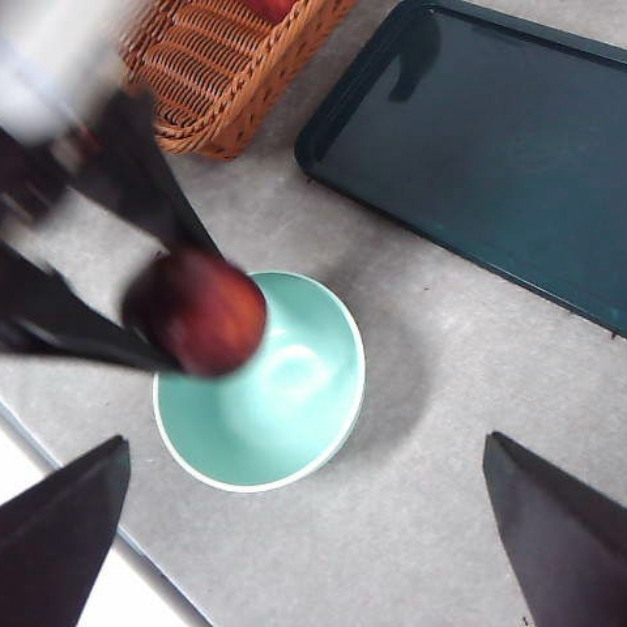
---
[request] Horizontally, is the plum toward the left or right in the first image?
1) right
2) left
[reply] 2
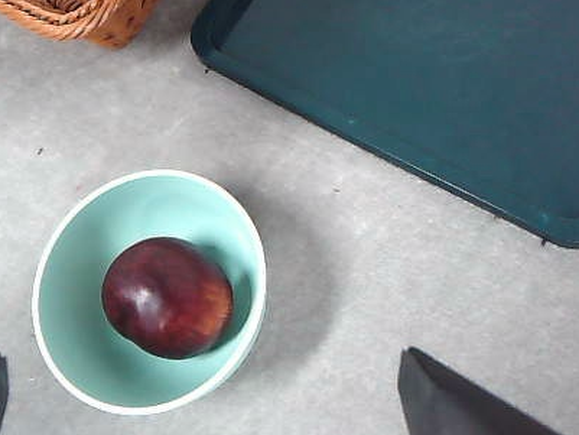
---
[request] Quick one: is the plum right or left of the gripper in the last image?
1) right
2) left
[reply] 2
